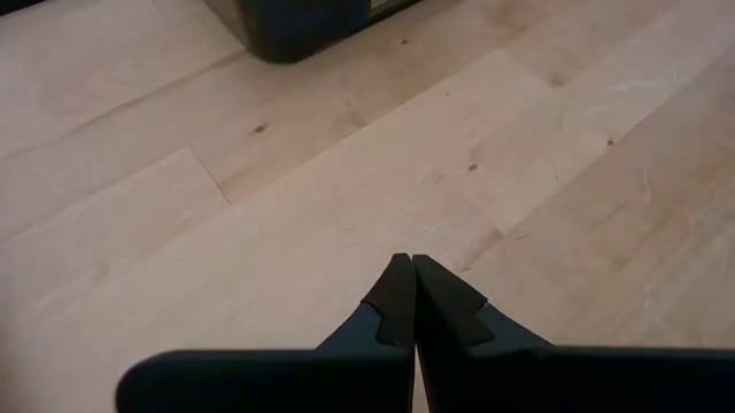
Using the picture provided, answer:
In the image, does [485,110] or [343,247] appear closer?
[343,247]

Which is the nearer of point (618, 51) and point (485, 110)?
point (485, 110)

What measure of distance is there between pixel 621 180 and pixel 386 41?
163 millimetres

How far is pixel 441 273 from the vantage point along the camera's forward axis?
3.47 inches

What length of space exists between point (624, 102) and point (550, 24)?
0.251 feet

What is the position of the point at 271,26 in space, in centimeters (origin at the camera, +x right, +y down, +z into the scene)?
(-5.5, -10.2, 20.5)

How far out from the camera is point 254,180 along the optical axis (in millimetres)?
192

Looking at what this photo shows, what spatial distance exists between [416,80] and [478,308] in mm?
186

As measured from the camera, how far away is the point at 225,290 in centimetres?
16.6

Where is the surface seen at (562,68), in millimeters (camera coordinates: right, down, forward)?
(124, -92, 239)

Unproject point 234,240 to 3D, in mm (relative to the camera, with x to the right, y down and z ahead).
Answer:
(-65, 14, 177)

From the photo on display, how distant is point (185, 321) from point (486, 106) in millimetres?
195

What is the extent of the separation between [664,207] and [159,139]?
0.896 feet

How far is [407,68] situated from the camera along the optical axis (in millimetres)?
232

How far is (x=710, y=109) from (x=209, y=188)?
300mm

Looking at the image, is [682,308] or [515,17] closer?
[682,308]

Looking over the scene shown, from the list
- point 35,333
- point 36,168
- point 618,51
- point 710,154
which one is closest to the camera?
point 35,333

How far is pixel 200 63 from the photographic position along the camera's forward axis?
0.23m

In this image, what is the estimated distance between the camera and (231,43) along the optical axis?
9.27 inches

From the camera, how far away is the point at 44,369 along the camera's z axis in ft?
0.49

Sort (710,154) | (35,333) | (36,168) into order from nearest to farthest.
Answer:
(35,333), (36,168), (710,154)

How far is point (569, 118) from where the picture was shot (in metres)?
0.22

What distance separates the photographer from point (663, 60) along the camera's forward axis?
246 millimetres
